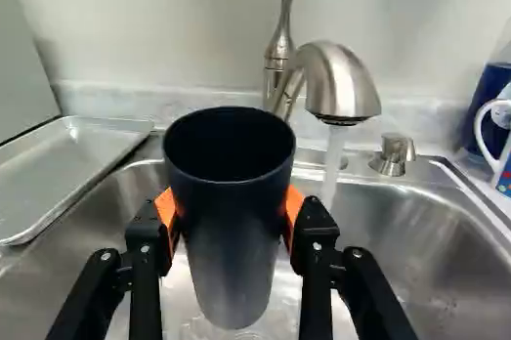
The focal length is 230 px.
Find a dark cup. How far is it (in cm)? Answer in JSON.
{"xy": [230, 154], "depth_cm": 18.3}
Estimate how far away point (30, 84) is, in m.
0.457
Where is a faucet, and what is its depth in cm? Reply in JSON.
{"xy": [342, 96], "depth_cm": 16.0}
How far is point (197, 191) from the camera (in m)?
0.109
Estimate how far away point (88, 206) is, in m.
0.329
